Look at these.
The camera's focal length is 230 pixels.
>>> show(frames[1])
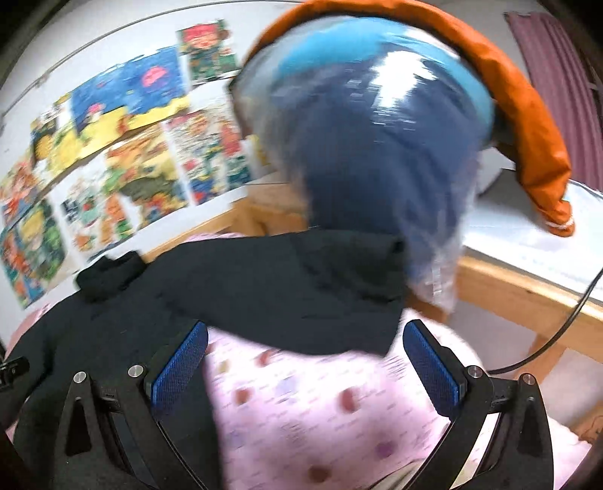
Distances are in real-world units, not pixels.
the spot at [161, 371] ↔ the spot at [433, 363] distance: 104 mm
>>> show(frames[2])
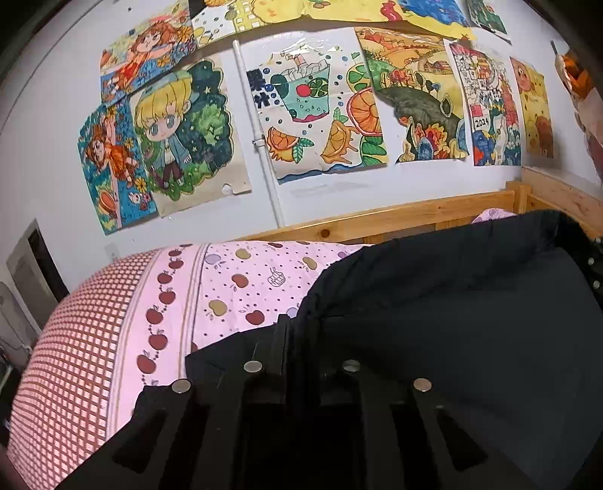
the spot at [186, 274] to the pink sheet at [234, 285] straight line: 59 mm
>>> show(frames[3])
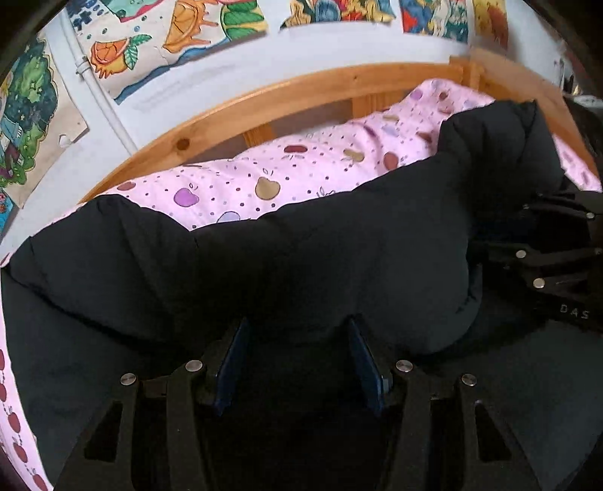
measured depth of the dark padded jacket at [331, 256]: 108 mm
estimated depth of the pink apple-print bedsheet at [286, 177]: 144 mm
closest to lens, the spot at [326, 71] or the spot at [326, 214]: The spot at [326, 214]
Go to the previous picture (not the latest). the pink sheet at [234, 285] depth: 250 mm
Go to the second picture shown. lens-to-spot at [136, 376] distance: 147 mm
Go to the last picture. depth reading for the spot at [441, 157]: 134 mm
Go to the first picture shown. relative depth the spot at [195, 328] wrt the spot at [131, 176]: -553 mm
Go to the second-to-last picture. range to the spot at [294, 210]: 529 mm
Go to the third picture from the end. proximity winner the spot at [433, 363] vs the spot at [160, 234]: The spot at [433, 363]
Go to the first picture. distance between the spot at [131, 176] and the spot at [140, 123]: 205 mm
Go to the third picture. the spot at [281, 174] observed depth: 145 mm
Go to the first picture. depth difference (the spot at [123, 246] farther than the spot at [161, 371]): 629 mm
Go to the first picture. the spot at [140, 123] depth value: 608 mm
